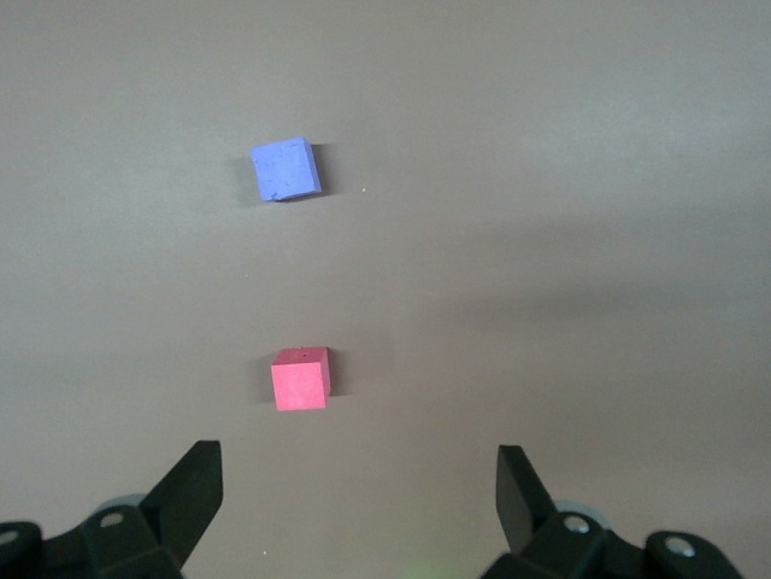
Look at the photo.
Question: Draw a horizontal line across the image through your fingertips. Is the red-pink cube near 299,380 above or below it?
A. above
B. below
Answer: A.

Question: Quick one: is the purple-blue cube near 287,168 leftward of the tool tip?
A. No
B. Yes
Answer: B.

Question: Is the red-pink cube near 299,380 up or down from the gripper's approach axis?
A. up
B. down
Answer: B.

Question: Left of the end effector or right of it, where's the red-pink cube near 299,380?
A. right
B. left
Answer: B.

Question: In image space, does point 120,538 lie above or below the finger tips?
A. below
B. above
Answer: A.

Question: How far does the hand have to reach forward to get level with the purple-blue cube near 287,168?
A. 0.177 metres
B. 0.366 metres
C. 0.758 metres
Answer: B.

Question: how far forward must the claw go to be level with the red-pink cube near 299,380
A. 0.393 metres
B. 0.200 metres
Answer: A.

